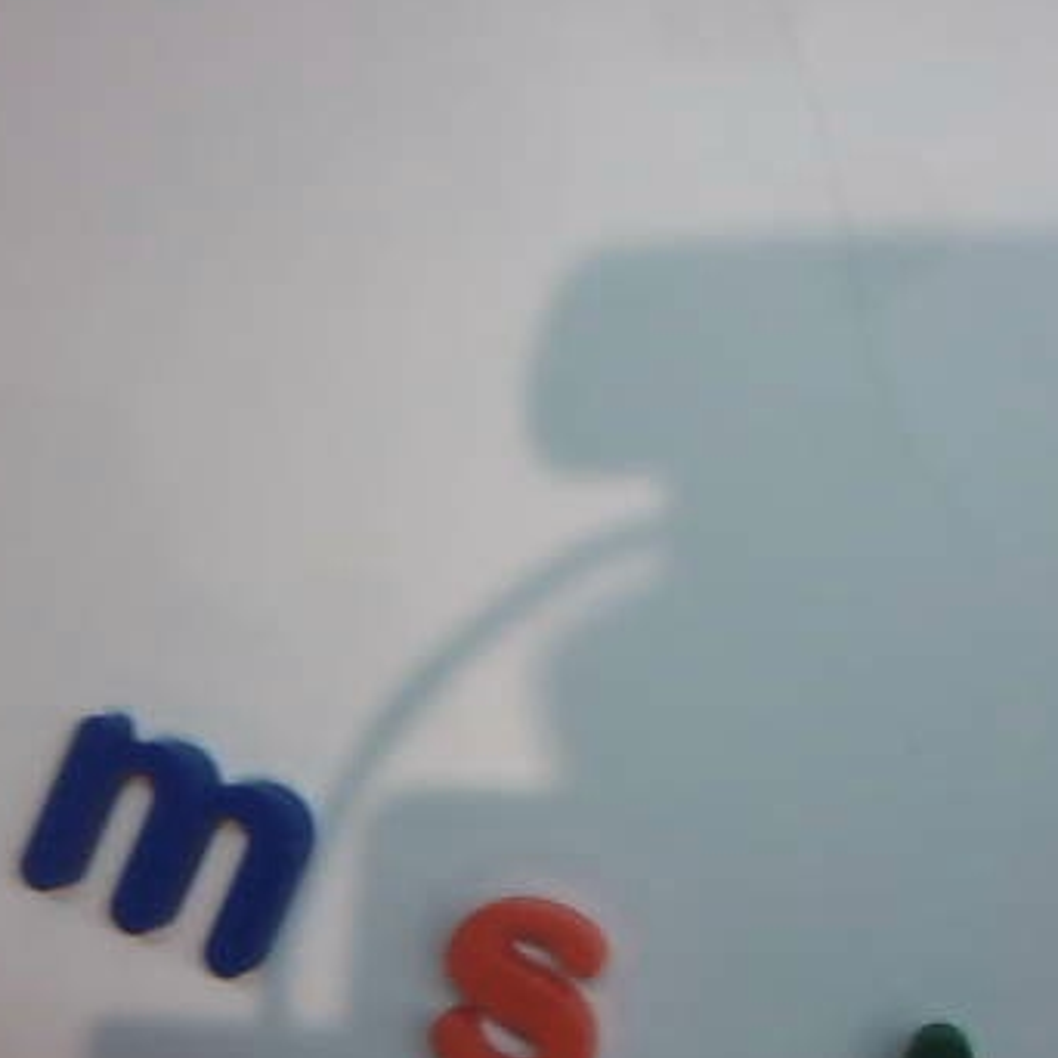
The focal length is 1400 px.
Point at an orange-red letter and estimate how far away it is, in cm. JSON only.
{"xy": [530, 997], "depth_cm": 16.9}
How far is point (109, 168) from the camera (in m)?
0.182
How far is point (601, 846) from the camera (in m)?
0.171
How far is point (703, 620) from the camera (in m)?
0.170
